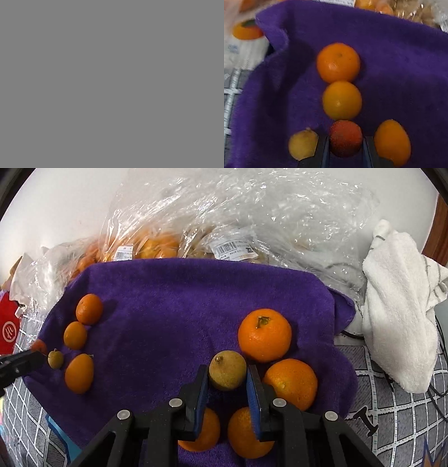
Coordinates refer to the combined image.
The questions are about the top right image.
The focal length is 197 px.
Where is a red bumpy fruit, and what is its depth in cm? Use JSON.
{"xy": [345, 137], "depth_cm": 11.7}
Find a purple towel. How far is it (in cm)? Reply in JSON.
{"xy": [412, 69], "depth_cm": 23.1}
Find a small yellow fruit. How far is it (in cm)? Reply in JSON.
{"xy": [302, 144], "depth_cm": 13.8}
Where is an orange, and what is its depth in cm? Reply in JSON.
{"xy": [392, 142], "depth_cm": 14.8}
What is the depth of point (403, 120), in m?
0.19
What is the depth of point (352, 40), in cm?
22.3
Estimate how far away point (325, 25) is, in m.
0.21
